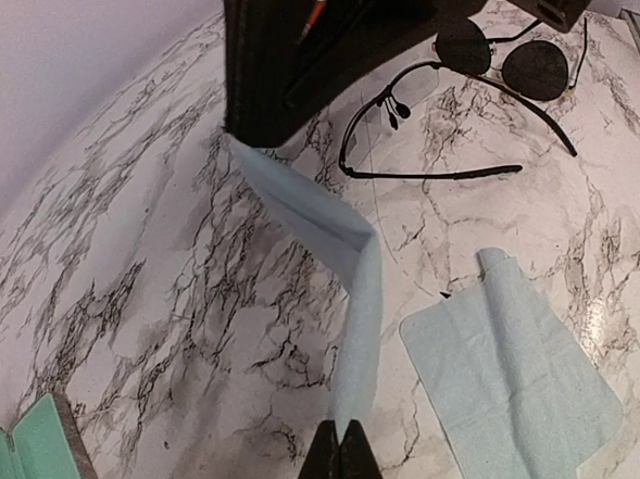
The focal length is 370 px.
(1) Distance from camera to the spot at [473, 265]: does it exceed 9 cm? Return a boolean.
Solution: True
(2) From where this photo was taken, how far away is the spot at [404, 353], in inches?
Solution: Roughly 7.3 in.
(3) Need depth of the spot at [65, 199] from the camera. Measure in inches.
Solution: About 14.2 in.
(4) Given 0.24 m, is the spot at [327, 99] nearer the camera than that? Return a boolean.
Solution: True
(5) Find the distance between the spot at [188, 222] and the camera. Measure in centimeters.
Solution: 28.1 cm.
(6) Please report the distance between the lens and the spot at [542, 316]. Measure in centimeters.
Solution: Approximately 17.5 cm.
